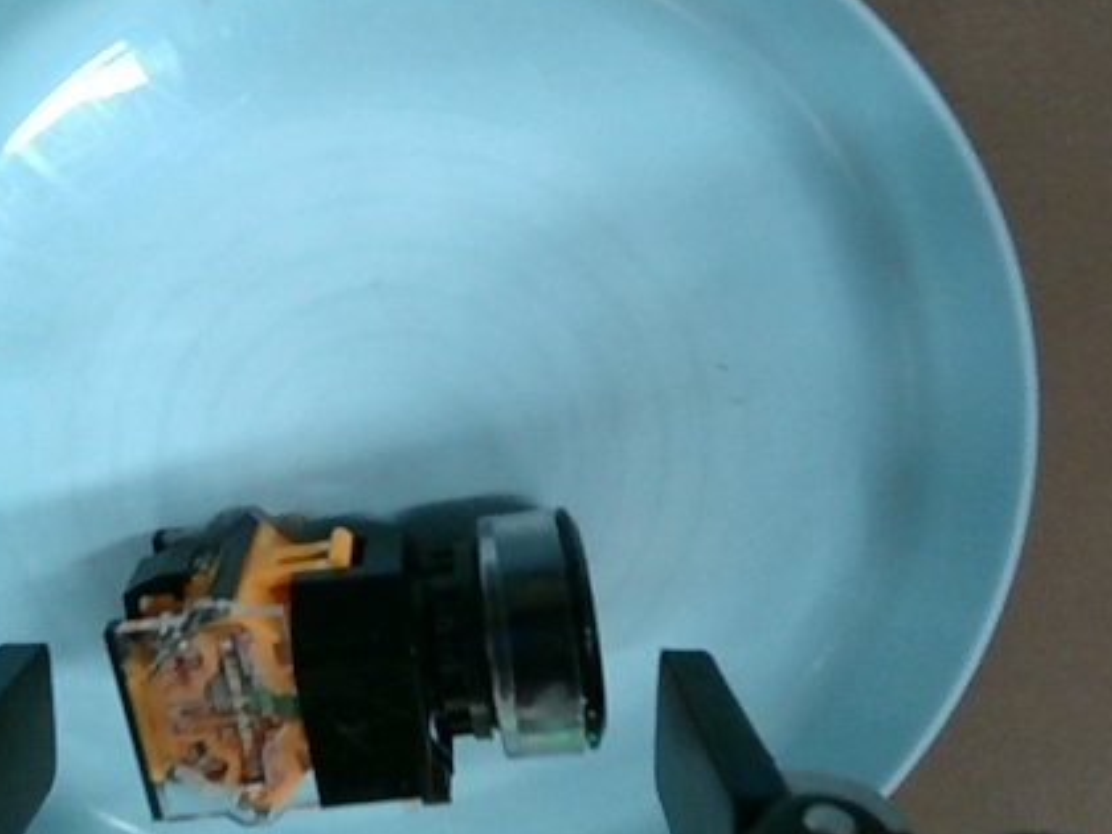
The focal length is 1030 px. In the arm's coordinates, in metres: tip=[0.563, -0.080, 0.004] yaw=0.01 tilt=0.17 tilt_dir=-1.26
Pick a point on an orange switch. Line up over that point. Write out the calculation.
Orange switch: pixel (353, 663)
Going straight down, the gripper lands at: (354, 703)
Gap right in the image ≈ 0.000 m
Gap up in the image ≈ 0.021 m
Image right, in the arm's axes = (cos(yaw), sin(yaw)) = (cos(0.01), sin(0.01)) = (1.000, 0.010)
Image up, in the arm's axes = (-sin(yaw), cos(yaw)) = (-0.010, 1.000)
Move = gap right * image right + gap up * image up = 0.000 * (1.000, 0.010) + 0.021 * (-0.010, 1.000) = (0.000, 0.021) m
New position = tip + move = (0.563, -0.080) + (0.000, 0.021) = (0.563, -0.059) m
Distance to move = sqrt(0.000^2 + 0.021^2) = 0.021 m
Lined up before the move (within 0.02 m)? 0.021 >= 0.02, so no
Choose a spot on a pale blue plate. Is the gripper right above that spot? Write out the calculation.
Pale blue plate: pixel (361, 146)
Going straight down, the gripper lands at: (354, 703)
Gap right in the image ≈ 0.003 m
Gap up in the image ≈ 0.088 m
Image right, in the arm's axes = (cos(yaw), sin(yaw)) = (cos(0.01), sin(0.01)) = (1.000, 0.010)
Image up, in the arm's axes = (-sin(yaw), cos(yaw)) = (-0.010, 1.000)
Move = gap right * image right + gap up * image up = 0.003 * (1.000, 0.010) + 0.088 * (-0.010, 1.000) = (0.002, 0.088) m
New position = tip + move = (0.563, -0.080) + (0.002, 0.088) = (0.565, 0.008) m
Distance to move = sqrt(0.002^2 + 0.088^2) = 0.088 m
Lined up (within 0.02 m)? 0.088 >= 0.02, so no
